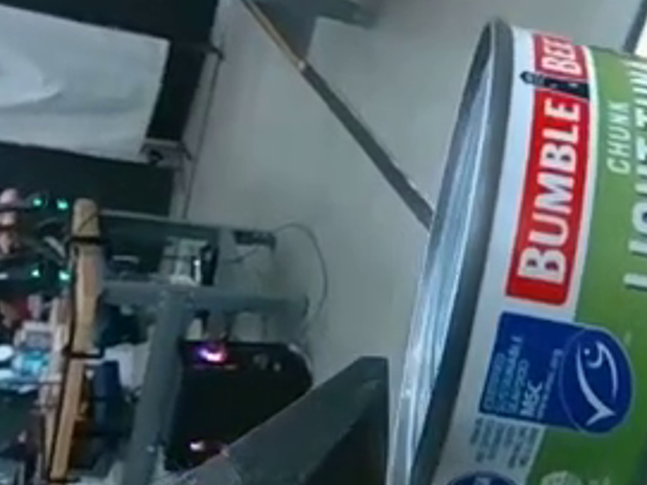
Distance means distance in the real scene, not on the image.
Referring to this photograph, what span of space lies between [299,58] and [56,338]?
4.908ft

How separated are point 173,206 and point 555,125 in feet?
16.609

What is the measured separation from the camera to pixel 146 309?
3390 mm

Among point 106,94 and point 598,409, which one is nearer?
point 598,409

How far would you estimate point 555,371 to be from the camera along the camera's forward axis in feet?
0.304

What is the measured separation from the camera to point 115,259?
338.2 cm

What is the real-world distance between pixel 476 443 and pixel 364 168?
8.692 feet

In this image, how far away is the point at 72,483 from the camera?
344.8cm

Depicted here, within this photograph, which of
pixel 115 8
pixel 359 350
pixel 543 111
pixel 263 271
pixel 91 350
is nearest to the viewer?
pixel 543 111

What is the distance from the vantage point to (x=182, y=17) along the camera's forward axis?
440.5cm

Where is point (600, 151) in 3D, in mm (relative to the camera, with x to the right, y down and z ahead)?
(36, -12, 95)

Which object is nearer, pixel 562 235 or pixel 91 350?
pixel 562 235

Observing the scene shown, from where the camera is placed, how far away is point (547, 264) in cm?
9.2

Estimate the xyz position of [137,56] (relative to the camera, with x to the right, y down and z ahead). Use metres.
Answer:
(-0.997, -1.024, 4.516)

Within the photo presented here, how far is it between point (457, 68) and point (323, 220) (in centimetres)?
100.5

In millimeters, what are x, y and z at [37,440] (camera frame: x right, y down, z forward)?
(-1153, 817, 3414)

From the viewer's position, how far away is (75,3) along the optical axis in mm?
4244

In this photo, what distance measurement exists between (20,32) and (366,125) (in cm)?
238.5

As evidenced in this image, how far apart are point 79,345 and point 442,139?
1570mm

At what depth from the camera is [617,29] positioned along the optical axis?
1.565 m

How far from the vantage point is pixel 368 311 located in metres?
2.581

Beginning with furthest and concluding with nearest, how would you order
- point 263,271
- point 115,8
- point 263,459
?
point 115,8
point 263,271
point 263,459

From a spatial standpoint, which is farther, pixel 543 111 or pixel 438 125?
pixel 438 125
